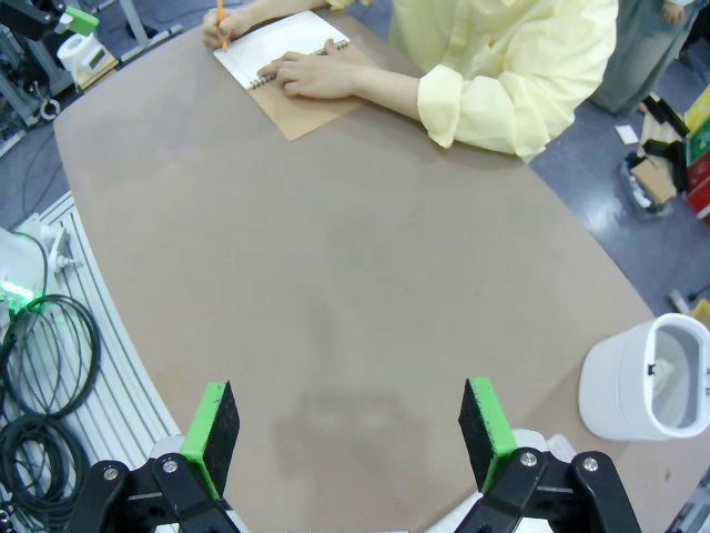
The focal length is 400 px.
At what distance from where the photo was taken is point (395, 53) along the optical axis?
629mm

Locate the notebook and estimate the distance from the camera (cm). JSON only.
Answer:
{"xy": [291, 33], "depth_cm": 64.1}

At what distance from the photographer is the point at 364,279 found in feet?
1.60

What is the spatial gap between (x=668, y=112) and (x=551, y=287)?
93.44 inches

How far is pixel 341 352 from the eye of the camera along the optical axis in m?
0.46

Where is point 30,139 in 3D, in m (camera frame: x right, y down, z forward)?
(-1.858, -0.782, 1.660)

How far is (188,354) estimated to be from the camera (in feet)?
1.48

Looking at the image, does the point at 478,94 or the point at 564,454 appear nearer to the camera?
the point at 564,454

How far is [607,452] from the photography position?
41.3 cm

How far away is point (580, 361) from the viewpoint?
17.94 inches

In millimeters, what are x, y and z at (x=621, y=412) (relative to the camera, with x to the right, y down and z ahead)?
(282, 144, 347)

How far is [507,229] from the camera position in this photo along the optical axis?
51.6 centimetres

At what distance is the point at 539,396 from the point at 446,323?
0.15 m

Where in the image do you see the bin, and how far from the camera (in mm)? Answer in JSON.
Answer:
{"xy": [646, 383], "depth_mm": 316}

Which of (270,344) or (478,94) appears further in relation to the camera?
(478,94)

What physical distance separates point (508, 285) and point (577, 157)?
157.9cm

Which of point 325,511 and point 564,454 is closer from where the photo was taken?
point 564,454

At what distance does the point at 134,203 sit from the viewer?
1.705 feet

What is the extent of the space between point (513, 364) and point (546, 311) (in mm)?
86
